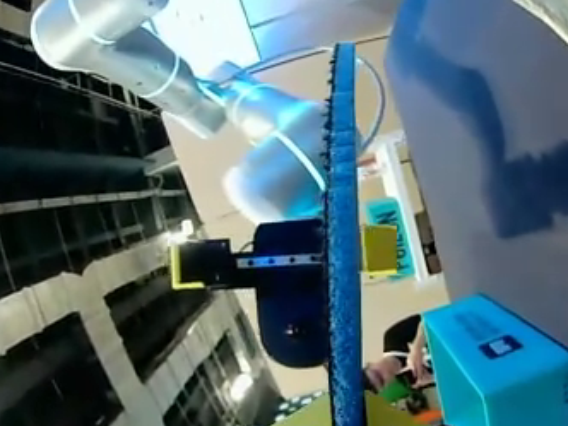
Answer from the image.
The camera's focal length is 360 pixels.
I need to know which of the surface at (86, 319) and the surface at (497, 356) is farther from the camera. Answer in a sentence.
Of the surface at (86, 319) and the surface at (497, 356), the more distant from the viewpoint is the surface at (86, 319).

From the camera's point of view, which is nearer: the surface at (173, 300) or the surface at (228, 235)? Answer in a sentence.
The nearer to the camera, of the surface at (173, 300) and the surface at (228, 235), is the surface at (228, 235).

Am I right that the surface at (213, 192) is closer to the camera than the surface at (250, 378), or not? Write 1 for yes and 0 for no.
1

Less than 4 ft from the camera: is that where the surface at (411, 262) is? Write 1 for yes and 0 for no.
0

how far is it the surface at (411, 262) to the surface at (213, 192)
Use feet. Answer in a sentence.
From the surface at (411, 262) to the surface at (213, 192) it is 4.3 ft.

What's the as-the-crow-flies distance from the surface at (250, 378) to the surface at (497, 356) in feet? Answer in a sentence.
Measured point to point, the surface at (250, 378) and the surface at (497, 356) are 23.4 ft apart.

